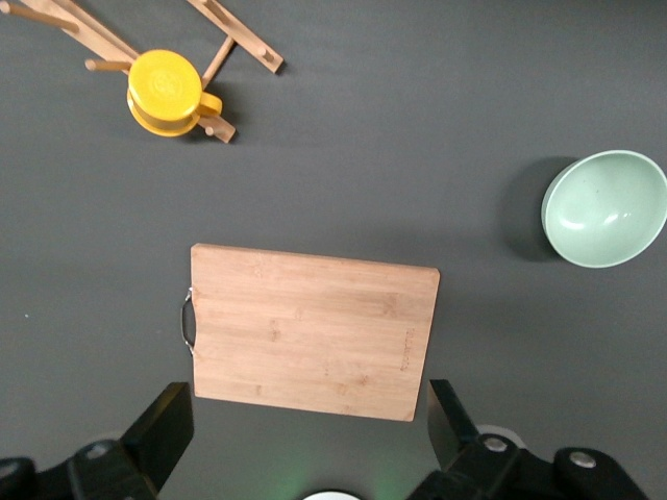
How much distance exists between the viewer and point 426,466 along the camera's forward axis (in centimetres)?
63.5

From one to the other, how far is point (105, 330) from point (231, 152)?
332mm

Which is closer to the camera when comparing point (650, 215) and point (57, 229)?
point (650, 215)

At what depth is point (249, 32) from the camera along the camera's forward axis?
448 mm

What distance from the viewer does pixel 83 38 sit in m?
0.42

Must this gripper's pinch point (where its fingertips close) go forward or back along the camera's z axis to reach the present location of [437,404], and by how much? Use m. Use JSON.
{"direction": "back", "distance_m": 0.030}

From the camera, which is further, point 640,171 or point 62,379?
point 62,379

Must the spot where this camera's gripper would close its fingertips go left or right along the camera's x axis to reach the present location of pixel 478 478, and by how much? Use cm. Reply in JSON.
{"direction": "right", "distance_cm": 4.2}

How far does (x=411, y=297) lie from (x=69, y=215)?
1.567 feet

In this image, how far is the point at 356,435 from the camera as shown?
2.049 feet

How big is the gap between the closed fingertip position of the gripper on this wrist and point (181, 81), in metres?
0.36

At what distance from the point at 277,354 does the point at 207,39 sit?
418 mm

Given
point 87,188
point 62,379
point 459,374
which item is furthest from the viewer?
point 62,379

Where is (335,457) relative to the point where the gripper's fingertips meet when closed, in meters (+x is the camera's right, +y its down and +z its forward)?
(0.008, 0.261, 0.475)

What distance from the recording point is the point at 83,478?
94mm

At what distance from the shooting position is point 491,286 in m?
0.54

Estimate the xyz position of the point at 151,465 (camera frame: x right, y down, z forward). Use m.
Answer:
(-0.055, 0.062, 0.118)

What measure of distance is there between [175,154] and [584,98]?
50.3cm

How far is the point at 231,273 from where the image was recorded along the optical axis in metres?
0.55

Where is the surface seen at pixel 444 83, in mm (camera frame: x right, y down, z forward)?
(127, -202, 475)

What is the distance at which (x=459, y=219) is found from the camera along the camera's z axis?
52.0 cm

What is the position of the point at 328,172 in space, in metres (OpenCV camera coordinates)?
(-0.010, -0.104, 0.512)

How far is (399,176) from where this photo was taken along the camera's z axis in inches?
20.04

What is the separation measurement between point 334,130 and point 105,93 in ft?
0.94

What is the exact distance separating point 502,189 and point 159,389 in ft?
1.88

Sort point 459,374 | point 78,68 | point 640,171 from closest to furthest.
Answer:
point 640,171, point 78,68, point 459,374

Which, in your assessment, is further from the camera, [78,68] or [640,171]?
[78,68]
